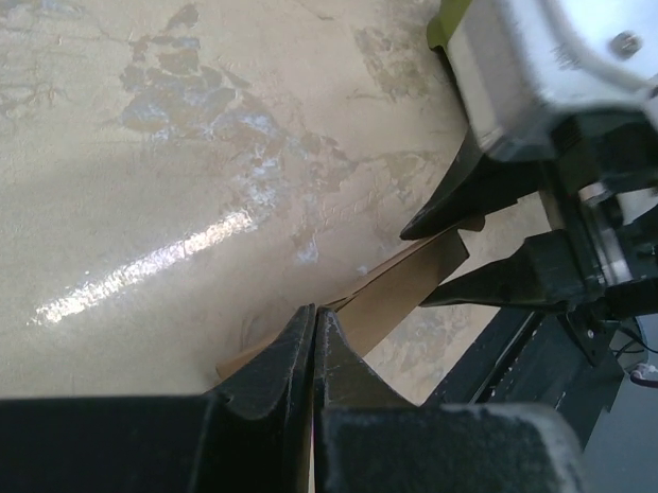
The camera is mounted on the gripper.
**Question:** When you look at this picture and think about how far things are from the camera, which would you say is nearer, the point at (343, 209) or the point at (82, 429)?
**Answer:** Pretty sure it's the point at (82, 429).

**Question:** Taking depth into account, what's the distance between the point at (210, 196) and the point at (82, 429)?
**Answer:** ~243 millimeters

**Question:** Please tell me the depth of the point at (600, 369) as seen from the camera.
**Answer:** Looks like 426 millimeters.

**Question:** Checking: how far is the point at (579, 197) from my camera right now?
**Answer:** That's 137 millimeters.

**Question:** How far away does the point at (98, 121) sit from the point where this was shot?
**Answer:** Its depth is about 241 millimeters.

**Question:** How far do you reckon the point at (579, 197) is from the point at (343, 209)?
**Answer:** They're about 196 millimeters apart.

